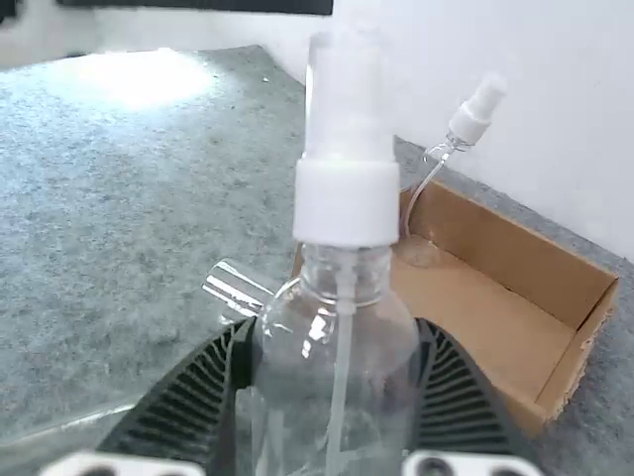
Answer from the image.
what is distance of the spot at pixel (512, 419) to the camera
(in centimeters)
The spot at pixel (512, 419) sits about 8.8 cm away.

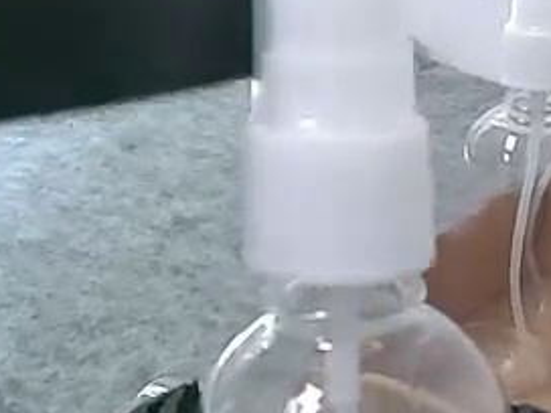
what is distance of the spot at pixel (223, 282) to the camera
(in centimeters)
The spot at pixel (223, 282) sits about 36.4 cm away.

